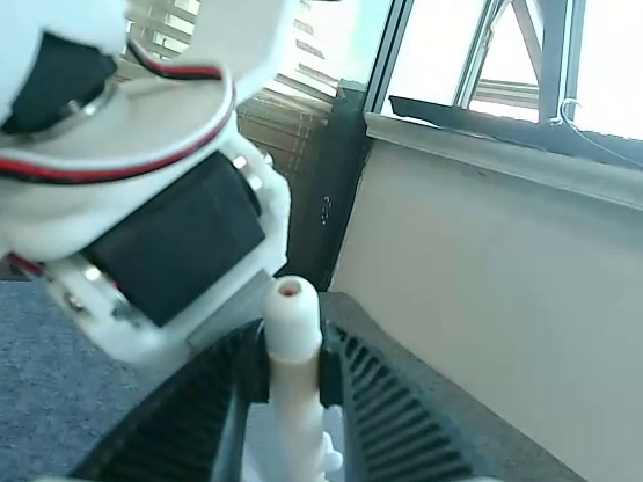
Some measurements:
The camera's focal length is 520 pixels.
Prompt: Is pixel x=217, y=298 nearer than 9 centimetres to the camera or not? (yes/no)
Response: no

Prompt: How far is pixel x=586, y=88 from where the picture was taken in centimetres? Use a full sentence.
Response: In this image, the depth of pixel x=586, y=88 is roughly 75.8 centimetres.

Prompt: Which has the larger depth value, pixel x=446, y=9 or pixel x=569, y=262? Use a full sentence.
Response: Of pixel x=446, y=9 and pixel x=569, y=262, the one with the larger depth is pixel x=446, y=9.

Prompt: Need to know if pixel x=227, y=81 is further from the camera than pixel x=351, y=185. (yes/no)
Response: no

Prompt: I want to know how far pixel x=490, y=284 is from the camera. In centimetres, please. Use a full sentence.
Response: From the viewpoint of this photo, pixel x=490, y=284 is 53.7 centimetres away.

